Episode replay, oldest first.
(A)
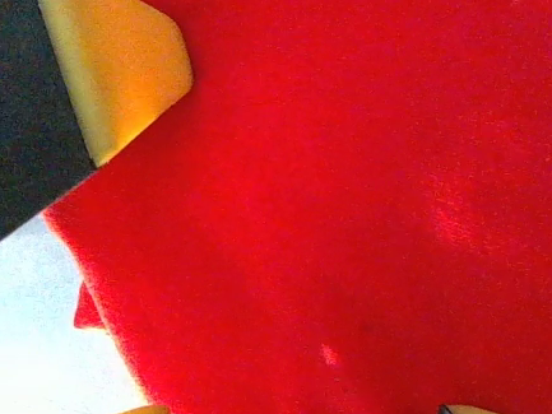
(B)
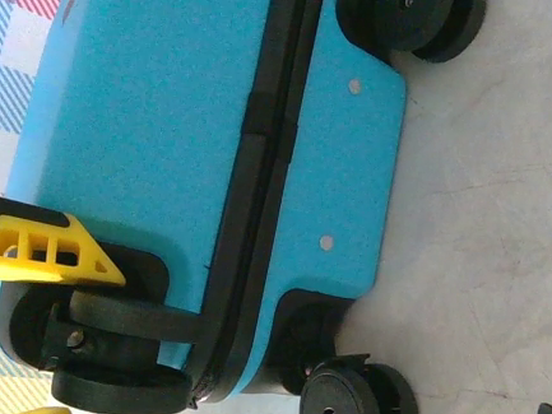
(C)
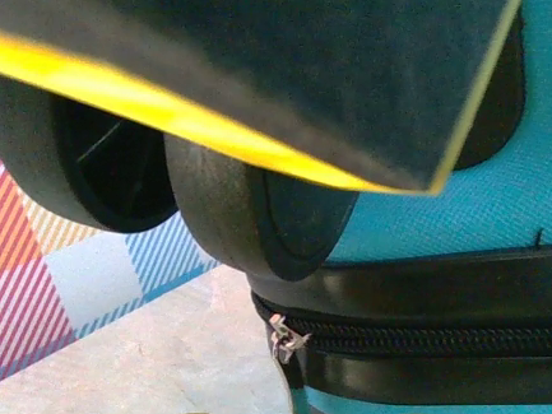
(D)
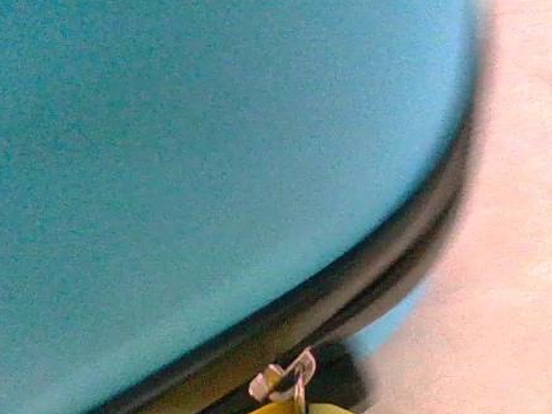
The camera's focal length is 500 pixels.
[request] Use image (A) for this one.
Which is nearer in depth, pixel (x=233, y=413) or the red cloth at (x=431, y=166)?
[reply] red cloth at (x=431, y=166)
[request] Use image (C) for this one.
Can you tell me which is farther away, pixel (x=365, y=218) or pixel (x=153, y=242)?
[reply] pixel (x=153, y=242)
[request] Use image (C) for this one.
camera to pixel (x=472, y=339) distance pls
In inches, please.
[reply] 4.6
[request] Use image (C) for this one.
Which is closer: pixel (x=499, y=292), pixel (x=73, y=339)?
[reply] pixel (x=499, y=292)
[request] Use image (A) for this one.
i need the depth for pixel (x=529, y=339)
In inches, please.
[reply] 3.2
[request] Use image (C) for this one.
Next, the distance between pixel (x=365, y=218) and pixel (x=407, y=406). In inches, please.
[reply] 2.0
